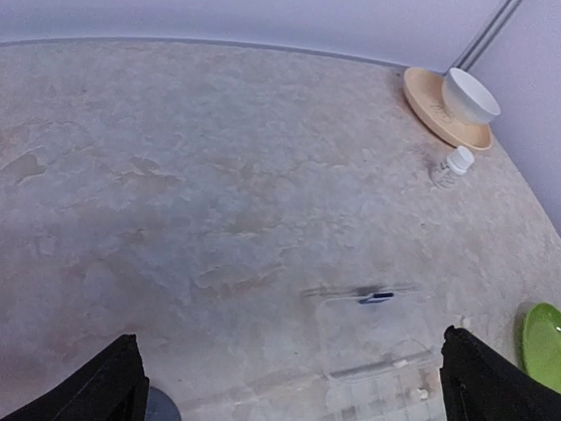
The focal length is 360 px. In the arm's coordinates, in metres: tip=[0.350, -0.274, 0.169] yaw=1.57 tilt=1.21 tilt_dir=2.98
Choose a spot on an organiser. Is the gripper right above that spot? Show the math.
Organiser: at (376, 338)
Spot straight below the gripper: (201, 400)
Error right in the picture ≈ 0.145 m
Error up in the picture ≈ 0.059 m
Picture right, in the arm's axes = (cos(yaw), sin(yaw)) = (cos(1.57), sin(1.57)) = (0.001, 1.000)
Picture up, in the arm's axes = (-sin(yaw), cos(yaw)) = (-1.000, 0.001)
Move = error right × picture right + error up × picture up = 0.145 × (0.001, 1.000) + 0.059 × (-1.000, 0.001) = (-0.059, 0.145) m
Goal = tip + move = (0.350, -0.274) + (-0.059, 0.145) = (0.291, -0.129) m
Length of the move = √((-0.059)² + 0.145²) = 0.157 m
Lined up (within 0.02 m)? 0.157 ≥ 0.02, so no
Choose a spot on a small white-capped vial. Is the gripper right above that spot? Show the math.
Small white-capped vial: at (453, 164)
Spot straight below the gripper: (201, 400)
Error right in the picture ≈ 0.275 m
Error up in the picture ≈ 0.271 m
Picture right, in the arm's axes = (cos(yaw), sin(yaw)) = (cos(1.57), sin(1.57)) = (0.001, 1.000)
Picture up, in the arm's axes = (-sin(yaw), cos(yaw)) = (-1.000, 0.001)
Move = error right × picture right + error up × picture up = 0.275 × (0.001, 1.000) + 0.271 × (-1.000, 0.001) = (-0.271, 0.275) m
Goal = tip + move = (0.350, -0.274) + (-0.271, 0.275) = (0.079, 0.001) m
Length of the move = √((-0.271)² + 0.275²) = 0.386 m
Lined up (within 0.02 m)? 0.386 ≥ 0.02, so no
